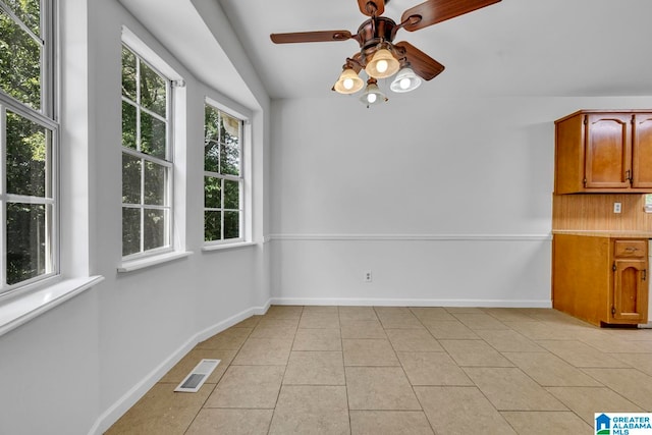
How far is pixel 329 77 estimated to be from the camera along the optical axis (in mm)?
2904

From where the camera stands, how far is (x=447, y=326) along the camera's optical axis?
2.80 m

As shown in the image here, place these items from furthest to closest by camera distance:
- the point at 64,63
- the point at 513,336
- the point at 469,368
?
the point at 513,336
the point at 469,368
the point at 64,63

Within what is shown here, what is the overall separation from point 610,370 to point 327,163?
9.81 ft

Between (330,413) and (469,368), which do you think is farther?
(469,368)

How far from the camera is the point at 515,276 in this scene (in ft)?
11.1

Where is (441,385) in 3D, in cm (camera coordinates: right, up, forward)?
(75, -108, 182)

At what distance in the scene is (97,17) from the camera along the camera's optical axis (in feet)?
4.54

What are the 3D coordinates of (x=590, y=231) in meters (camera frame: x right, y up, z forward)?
(2.98, -0.16, 3.19)

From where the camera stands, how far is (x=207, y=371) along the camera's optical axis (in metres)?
1.97

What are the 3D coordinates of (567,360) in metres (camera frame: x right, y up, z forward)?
(1.84, -1.08, 2.15)

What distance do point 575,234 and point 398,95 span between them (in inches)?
97.1

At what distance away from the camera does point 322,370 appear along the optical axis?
1984mm

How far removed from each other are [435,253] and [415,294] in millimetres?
560

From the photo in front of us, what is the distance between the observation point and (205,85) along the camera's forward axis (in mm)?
2490

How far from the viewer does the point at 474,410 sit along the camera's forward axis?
1598 mm

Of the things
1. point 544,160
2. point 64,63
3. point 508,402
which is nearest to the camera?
point 64,63

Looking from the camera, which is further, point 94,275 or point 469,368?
point 469,368

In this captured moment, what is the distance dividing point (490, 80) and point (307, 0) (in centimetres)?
215

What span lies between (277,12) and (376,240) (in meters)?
2.43

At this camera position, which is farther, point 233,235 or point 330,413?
point 233,235

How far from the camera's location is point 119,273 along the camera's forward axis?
1.55 meters

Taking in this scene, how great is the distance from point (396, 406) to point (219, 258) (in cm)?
186
